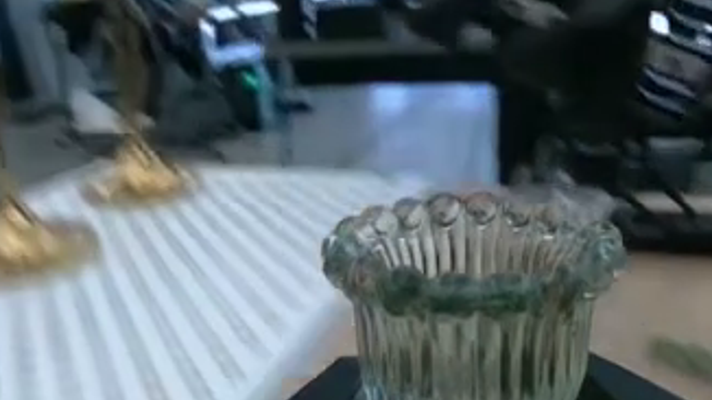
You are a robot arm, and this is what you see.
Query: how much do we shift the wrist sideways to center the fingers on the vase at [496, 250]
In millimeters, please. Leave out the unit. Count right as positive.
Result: 6
